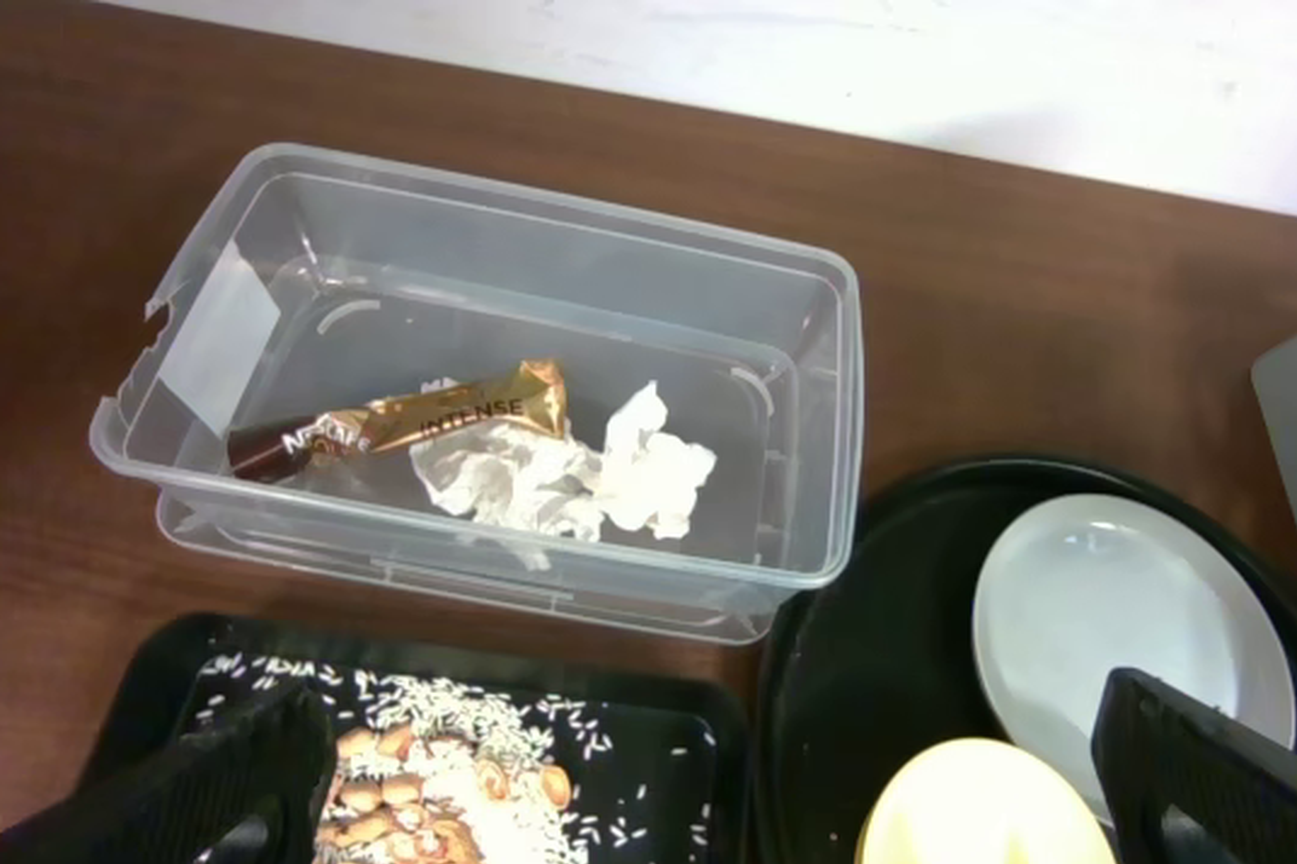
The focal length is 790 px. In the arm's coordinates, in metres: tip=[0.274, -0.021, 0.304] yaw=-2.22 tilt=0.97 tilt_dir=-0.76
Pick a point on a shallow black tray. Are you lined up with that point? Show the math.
Shallow black tray: pixel (661, 715)
Where the gripper would land if it went straight down: (606, 830)
Error right in the image ≈ 0.023 m
Error up in the image ≈ 0.053 m
Image right, in the arm's axes = (cos(yaw), sin(yaw)) = (cos(-2.22), sin(-2.22)) = (-0.605, -0.797)
Image up, in the arm's axes = (-sin(yaw), cos(yaw)) = (0.797, -0.605)
Move = error right × image right + error up × image up = 0.023 × (-0.605, -0.797) + 0.053 × (0.797, -0.605) = (0.028, -0.050) m
Goal = tip + move = (0.274, -0.021) + (0.028, -0.050) = (0.302, -0.071) m
Length of the move = √(0.028² + (-0.050)²) = 0.057 m
Lined up (within 0.02 m)? 0.057 ≥ 0.02, so no
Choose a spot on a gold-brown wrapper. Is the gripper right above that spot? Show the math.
Gold-brown wrapper: pixel (521, 398)
Where the gripper would land if it went straight down: (606, 830)
Error right in the image ≈ -0.062 m
Error up in the image ≈ 0.196 m
Image right, in the arm's axes = (cos(yaw), sin(yaw)) = (cos(-2.22), sin(-2.22)) = (-0.605, -0.797)
Image up, in the arm's axes = (-sin(yaw), cos(yaw)) = (0.797, -0.605)
Move = error right × image right + error up × image up = -0.062 × (-0.605, -0.797) + 0.196 × (0.797, -0.605) = (0.194, -0.069) m
Goal = tip + move = (0.274, -0.021) + (0.194, -0.069) = (0.468, -0.090) m
Length of the move = √(0.194² + (-0.069)²) = 0.206 m
Lined up (within 0.02 m)? 0.206 ≥ 0.02, so no
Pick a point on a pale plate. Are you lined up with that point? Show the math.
Pale plate: pixel (1109, 591)
Where the gripper would land if it went straight down: (606, 830)
Error right in the image ≈ 0.286 m
Error up in the image ≈ 0.131 m
Image right, in the arm's axes = (cos(yaw), sin(yaw)) = (cos(-2.22), sin(-2.22)) = (-0.605, -0.797)
Image up, in the arm's axes = (-sin(yaw), cos(yaw)) = (0.797, -0.605)
Move = error right × image right + error up × image up = 0.286 × (-0.605, -0.797) + 0.131 × (0.797, -0.605) = (-0.069, -0.307) m
Goal = tip + move = (0.274, -0.021) + (-0.069, -0.307) = (0.205, -0.328) m
Length of the move = √((-0.069)² + (-0.307)²) = 0.315 m
Lined up (within 0.02 m)? 0.315 ≥ 0.02, so no
